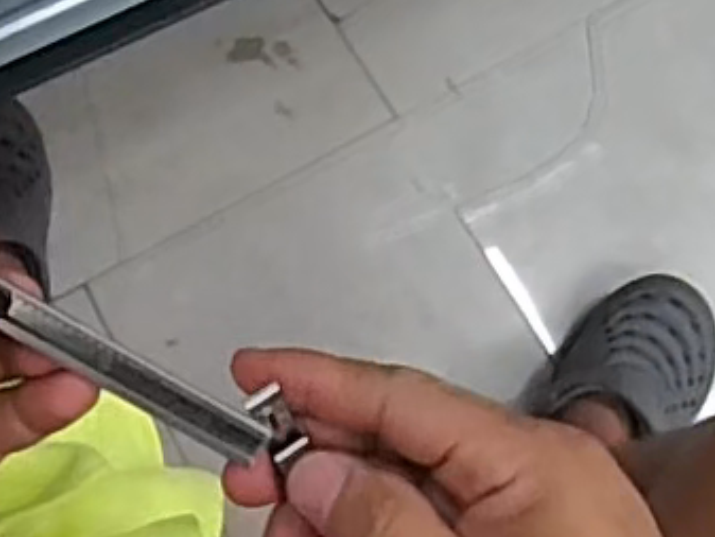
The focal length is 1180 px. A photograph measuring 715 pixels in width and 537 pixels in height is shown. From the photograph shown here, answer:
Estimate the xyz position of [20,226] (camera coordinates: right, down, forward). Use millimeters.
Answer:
(-283, -36, 966)

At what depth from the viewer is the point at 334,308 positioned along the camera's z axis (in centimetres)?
103.5

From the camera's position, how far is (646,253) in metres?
1.068

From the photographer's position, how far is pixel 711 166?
1099 millimetres

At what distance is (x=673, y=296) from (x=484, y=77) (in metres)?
0.257

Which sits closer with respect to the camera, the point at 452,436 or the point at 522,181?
the point at 452,436

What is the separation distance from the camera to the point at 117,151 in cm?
101.5

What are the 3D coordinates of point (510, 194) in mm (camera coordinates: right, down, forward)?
(134, -67, 1070)

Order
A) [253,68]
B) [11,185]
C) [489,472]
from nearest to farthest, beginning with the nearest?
[489,472] < [11,185] < [253,68]

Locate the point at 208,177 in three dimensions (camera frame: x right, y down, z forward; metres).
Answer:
(-0.132, -0.081, 1.035)

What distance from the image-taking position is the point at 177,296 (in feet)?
3.265

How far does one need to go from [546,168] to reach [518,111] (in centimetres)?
5.8

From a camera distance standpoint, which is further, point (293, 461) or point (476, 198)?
point (476, 198)

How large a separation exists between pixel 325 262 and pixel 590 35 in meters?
0.331

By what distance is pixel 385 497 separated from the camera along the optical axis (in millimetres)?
275

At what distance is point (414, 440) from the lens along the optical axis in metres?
0.275

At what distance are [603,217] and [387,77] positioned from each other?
0.230 metres

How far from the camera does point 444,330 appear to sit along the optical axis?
106.3 cm

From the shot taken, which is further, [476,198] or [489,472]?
[476,198]

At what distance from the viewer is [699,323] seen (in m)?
0.998

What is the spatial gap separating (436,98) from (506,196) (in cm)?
10.8

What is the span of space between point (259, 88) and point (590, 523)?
83.7 centimetres

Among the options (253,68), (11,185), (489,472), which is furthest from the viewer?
(253,68)
